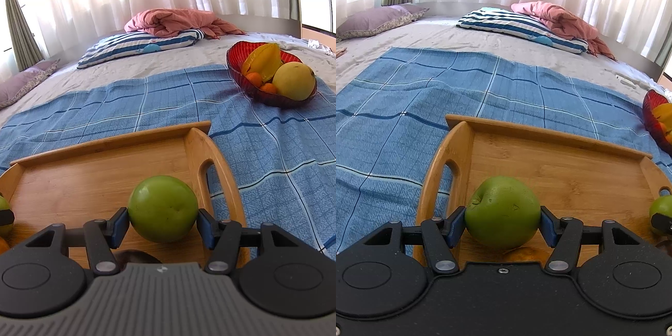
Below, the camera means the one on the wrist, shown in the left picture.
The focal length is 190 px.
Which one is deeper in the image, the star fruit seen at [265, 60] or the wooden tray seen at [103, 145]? the star fruit
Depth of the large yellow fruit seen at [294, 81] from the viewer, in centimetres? around 27.1 centimetres
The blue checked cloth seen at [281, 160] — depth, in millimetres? around 214 millimetres
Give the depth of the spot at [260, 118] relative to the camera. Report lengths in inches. around 11.4 inches
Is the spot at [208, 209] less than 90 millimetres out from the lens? no
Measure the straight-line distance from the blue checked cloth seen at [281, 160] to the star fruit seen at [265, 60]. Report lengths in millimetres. around 249 millimetres
